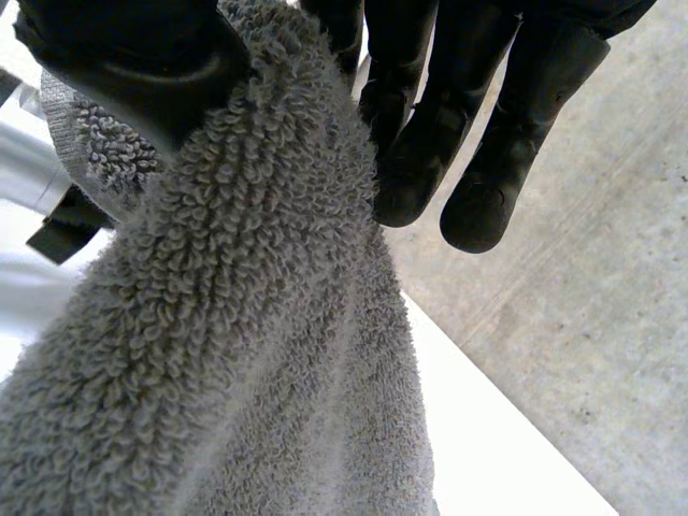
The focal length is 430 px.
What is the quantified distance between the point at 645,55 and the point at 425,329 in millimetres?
552

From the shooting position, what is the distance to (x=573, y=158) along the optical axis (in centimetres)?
68.8

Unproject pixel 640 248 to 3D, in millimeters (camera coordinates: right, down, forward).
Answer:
(447, -8, 625)

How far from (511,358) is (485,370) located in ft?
0.17

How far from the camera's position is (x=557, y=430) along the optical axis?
0.68m

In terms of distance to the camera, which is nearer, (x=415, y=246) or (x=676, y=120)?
(x=676, y=120)

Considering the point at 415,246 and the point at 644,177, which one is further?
the point at 415,246

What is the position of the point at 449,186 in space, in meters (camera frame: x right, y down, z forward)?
(0.212, -0.131, 0.819)

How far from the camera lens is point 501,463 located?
1.797 feet

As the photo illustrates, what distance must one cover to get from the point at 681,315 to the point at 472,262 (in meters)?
0.31

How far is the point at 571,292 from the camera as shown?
67.7cm

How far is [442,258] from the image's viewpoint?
0.82 meters

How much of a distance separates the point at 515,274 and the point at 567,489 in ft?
1.08

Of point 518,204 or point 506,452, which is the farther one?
point 518,204

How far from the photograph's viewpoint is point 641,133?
0.63 metres

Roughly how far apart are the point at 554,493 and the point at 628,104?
0.58 metres

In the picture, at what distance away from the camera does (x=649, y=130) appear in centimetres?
62.6

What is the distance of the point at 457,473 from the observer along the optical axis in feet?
1.58

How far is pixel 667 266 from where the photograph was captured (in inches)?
23.75

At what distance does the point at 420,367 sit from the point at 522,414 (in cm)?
22.0

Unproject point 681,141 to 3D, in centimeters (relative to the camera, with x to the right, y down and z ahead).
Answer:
(49.0, -16.3, 60.3)
